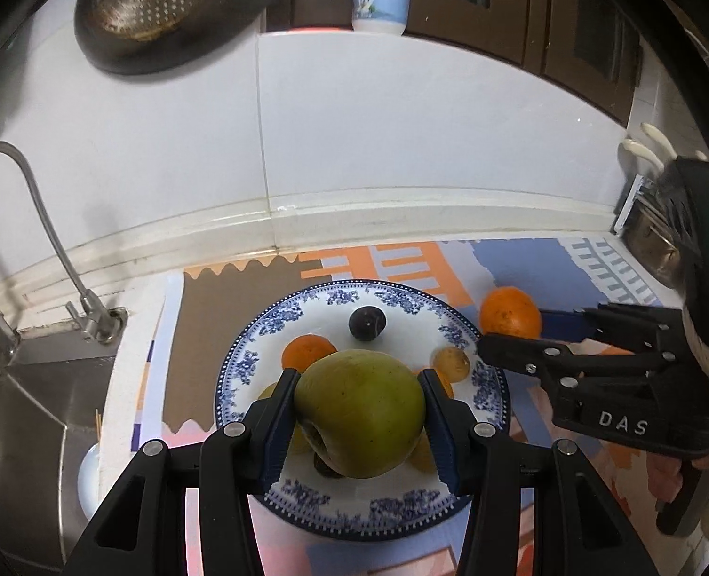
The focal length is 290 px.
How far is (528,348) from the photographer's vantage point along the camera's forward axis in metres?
0.12

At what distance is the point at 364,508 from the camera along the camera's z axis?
13.3 cm

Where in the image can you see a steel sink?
[27, 405]

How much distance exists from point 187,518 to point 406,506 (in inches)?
5.66

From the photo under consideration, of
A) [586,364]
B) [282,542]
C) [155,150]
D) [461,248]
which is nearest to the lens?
[586,364]

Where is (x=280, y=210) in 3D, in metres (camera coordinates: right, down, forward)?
(-0.084, -0.088, 0.313)

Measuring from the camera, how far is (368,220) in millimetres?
336

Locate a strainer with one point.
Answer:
(160, 16)

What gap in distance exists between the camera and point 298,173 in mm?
292

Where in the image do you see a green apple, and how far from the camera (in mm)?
(359, 413), 84 mm

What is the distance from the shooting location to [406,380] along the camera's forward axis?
9.5 centimetres

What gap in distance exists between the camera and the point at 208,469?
5.5 centimetres

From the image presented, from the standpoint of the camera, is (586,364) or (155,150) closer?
(586,364)

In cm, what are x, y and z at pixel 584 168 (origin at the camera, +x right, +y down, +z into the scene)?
(40.3, -21.8, 35.9)

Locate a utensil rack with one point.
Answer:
(653, 216)

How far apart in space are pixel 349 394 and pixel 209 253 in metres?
0.29

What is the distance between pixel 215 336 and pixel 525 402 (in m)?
0.27

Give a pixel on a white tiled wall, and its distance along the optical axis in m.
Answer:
(363, 123), 0.268 m

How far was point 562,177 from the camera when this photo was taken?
0.37m

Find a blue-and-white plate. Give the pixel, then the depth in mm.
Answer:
[400,504], 135 mm

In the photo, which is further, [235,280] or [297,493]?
[235,280]

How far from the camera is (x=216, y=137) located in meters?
0.24

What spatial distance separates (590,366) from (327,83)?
30.0 centimetres
